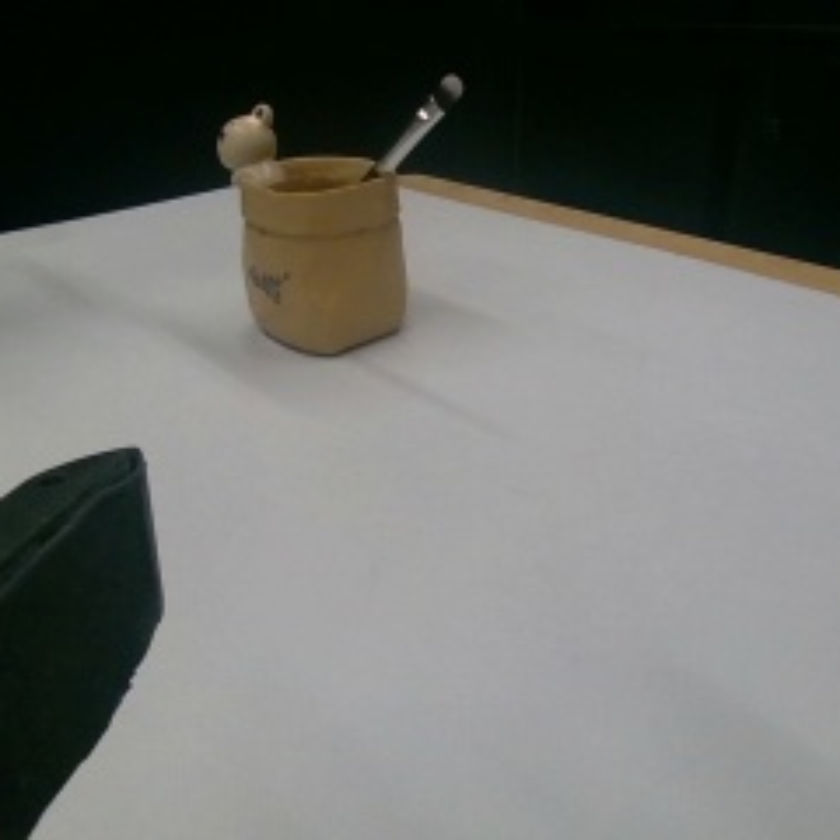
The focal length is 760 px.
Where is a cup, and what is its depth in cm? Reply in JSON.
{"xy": [320, 218], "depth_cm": 33.1}
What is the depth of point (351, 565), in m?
0.234
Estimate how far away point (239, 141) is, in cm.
34.4
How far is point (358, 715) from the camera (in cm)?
18.6
